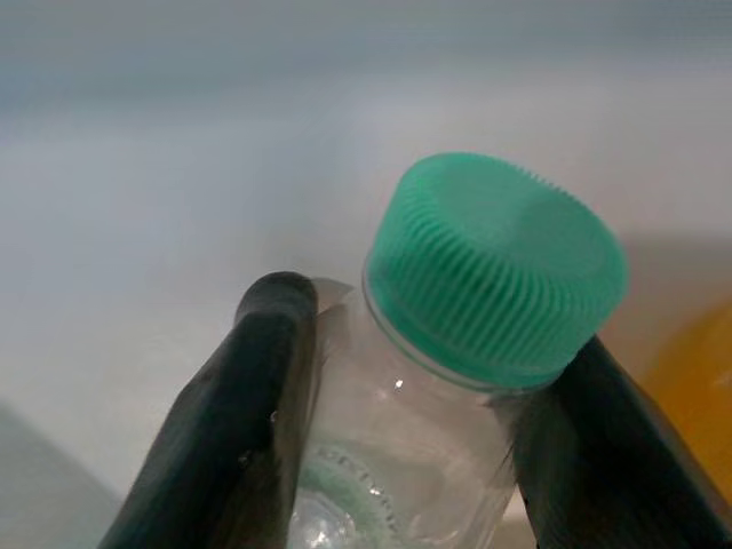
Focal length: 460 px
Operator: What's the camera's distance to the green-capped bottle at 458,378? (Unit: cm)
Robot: Somewhere near 6.7 cm.
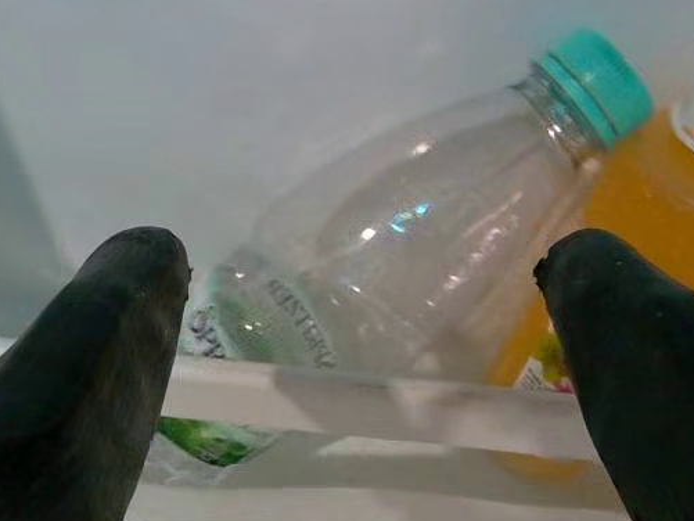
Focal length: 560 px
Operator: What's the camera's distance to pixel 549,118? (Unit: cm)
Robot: Somewhere near 14.1 cm.
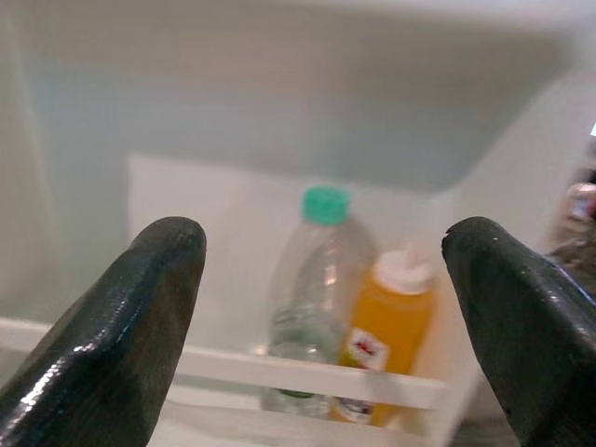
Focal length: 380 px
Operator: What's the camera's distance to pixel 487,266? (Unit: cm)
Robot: Somewhere near 8.1 cm.
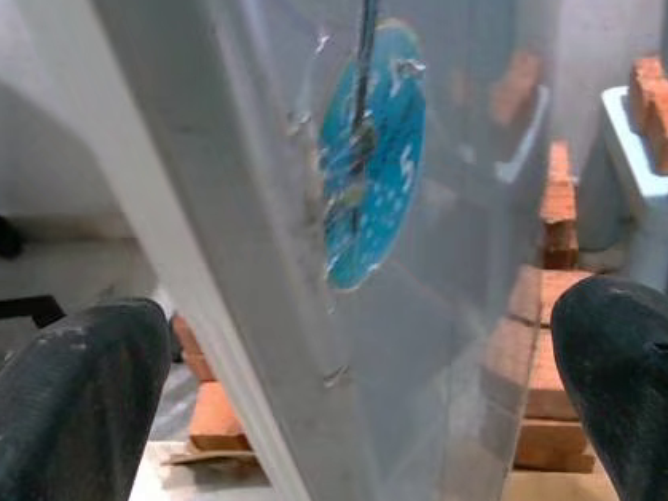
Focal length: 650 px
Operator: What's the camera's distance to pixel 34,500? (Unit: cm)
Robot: Somewhere near 5.8 cm.
